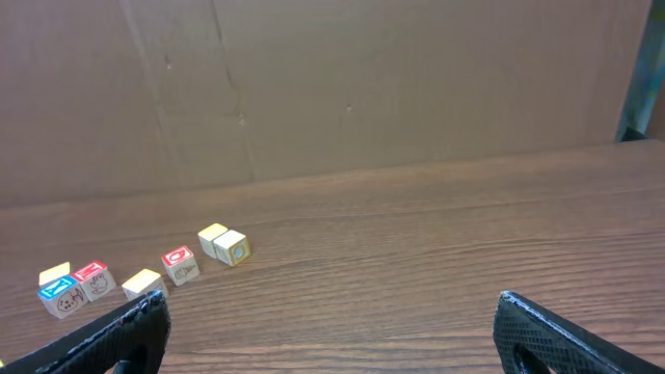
Q1. Can you see whether the spot at (169, 260) or the spot at (461, 16) is farther from the camera?
A1. The spot at (461, 16)

Q2. Please tell me the depth of the spot at (247, 275) as seen from the camera.
A2. 39.9cm

Q3. Which is at less depth: the spot at (311, 282) or the spot at (564, 118)?
A3. The spot at (311, 282)

Q4. The spot at (478, 352) nearer to the lens than the spot at (343, 42)? (yes/no)
A4. Yes

Q5. Distance between the spot at (247, 275) and the spot at (478, 352) please
A5. 25.4cm

